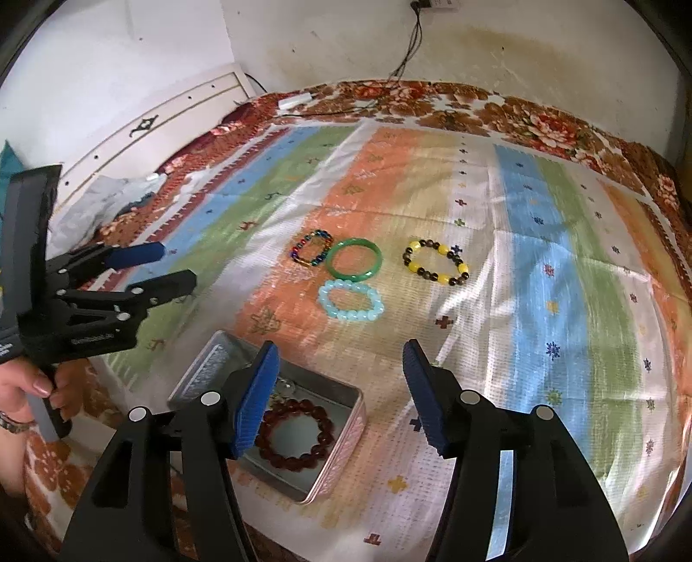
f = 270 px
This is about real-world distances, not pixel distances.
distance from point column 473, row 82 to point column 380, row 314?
97.2 centimeters
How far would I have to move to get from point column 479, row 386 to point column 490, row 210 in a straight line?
28.8 centimeters
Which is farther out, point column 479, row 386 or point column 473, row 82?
point column 473, row 82
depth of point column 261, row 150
65.2 centimeters
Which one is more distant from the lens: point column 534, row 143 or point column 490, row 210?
point column 534, row 143
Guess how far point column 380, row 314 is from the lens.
28.5 centimeters
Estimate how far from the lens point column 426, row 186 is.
43.4 centimeters
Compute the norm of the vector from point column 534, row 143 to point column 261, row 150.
79.5 centimeters
